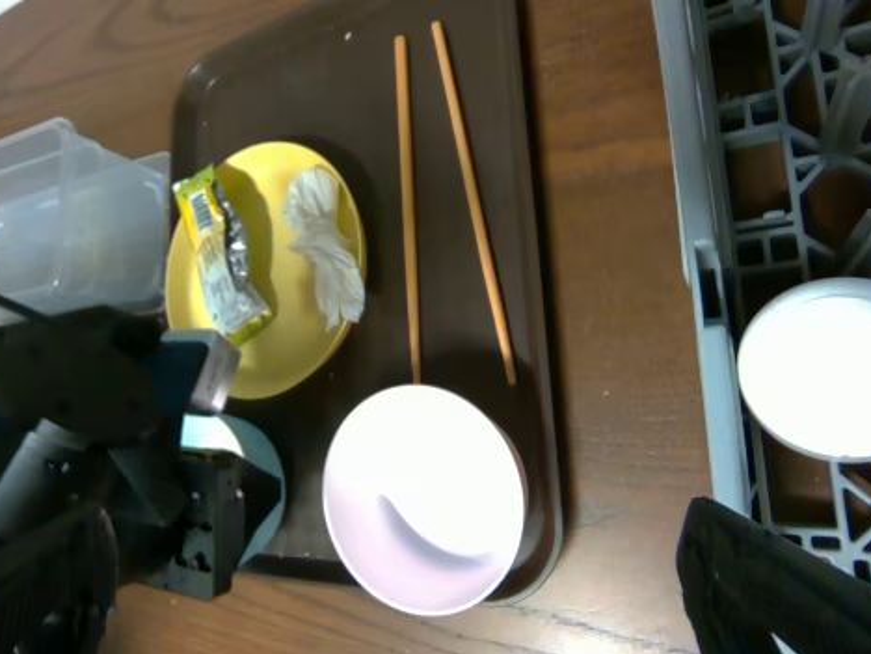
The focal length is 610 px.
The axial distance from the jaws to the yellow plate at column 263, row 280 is 0.35 meters.
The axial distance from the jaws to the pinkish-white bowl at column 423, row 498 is 0.22 meters.
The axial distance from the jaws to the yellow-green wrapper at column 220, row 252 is 0.34 meters.
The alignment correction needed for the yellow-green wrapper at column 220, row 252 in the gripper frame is 0.12 meters to the left and 0.06 meters down.
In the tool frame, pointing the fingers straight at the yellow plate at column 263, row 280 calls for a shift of 0.09 meters to the left and 0.08 meters down.
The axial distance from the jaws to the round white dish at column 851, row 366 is 0.09 meters.
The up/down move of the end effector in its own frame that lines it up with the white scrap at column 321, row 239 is 0.04 meters down.
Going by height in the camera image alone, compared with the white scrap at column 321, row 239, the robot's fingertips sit lower.
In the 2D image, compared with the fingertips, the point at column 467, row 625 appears lower.
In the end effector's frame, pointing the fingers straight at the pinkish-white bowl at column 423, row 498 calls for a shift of 0.02 meters to the right and 0.17 meters down.
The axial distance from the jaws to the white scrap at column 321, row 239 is 0.31 meters.
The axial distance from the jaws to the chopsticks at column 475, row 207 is 0.29 meters.
